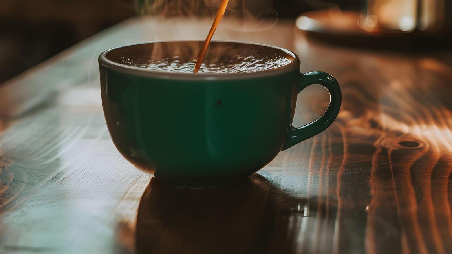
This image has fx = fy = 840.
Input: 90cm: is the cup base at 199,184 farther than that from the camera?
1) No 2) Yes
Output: 1
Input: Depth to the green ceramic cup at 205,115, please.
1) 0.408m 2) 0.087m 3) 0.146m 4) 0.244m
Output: 1
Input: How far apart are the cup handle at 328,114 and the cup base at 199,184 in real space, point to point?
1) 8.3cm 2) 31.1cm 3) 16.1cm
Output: 1
